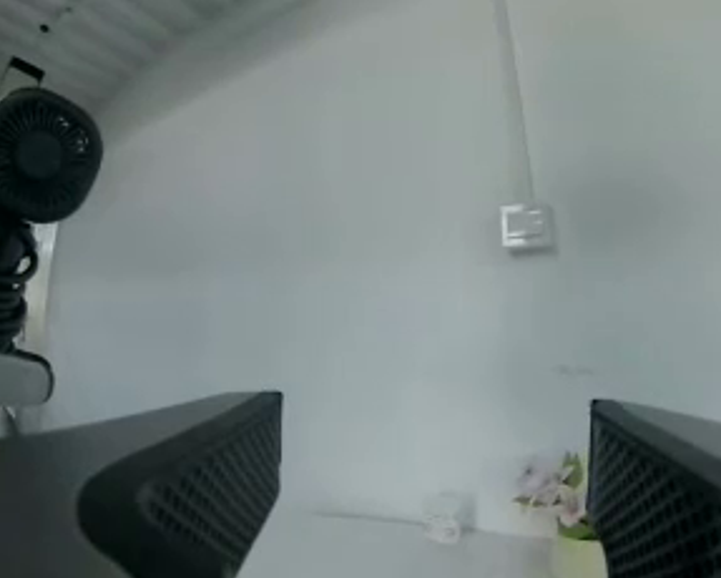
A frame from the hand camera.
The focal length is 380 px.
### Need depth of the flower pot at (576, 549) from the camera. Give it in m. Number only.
0.457

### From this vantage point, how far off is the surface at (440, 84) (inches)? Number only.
29.8

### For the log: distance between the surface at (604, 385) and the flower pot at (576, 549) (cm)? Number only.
25.7

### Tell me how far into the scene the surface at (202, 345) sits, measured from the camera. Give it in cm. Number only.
112.8

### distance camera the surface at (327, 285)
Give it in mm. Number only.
882

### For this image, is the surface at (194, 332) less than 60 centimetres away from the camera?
No

